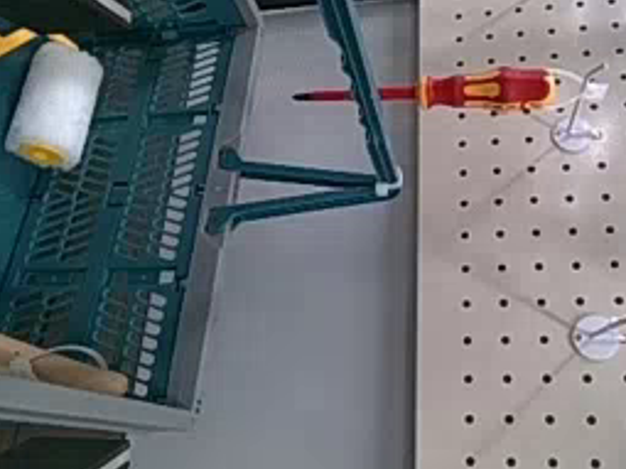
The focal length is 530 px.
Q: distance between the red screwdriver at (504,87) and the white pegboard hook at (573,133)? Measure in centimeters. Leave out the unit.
10.4

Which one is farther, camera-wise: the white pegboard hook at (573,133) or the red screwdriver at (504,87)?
white pegboard hook

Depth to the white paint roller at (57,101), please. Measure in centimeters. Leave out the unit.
34.9

